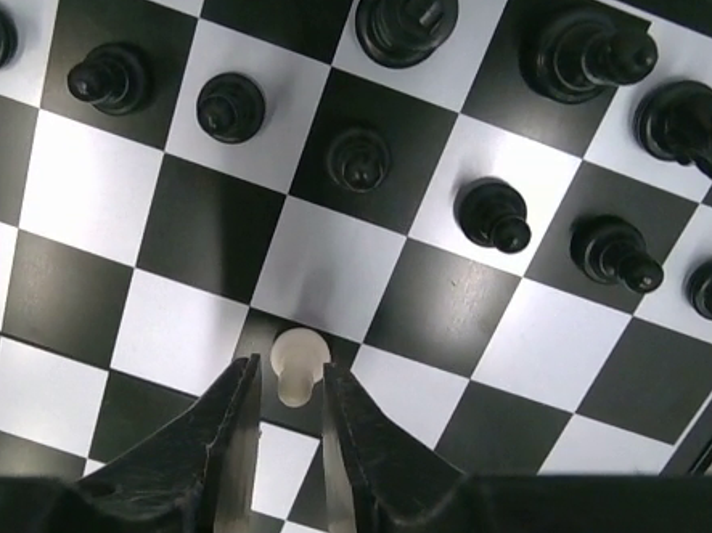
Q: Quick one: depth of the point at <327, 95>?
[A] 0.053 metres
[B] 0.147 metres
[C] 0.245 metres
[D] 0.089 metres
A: B
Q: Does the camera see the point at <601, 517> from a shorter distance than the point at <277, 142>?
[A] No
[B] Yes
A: B
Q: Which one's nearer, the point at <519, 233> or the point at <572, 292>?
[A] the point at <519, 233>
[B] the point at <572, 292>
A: A
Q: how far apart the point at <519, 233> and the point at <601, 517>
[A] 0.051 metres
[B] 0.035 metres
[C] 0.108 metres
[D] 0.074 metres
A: C
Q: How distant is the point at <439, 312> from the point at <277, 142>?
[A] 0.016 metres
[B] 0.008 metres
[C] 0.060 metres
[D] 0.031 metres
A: C
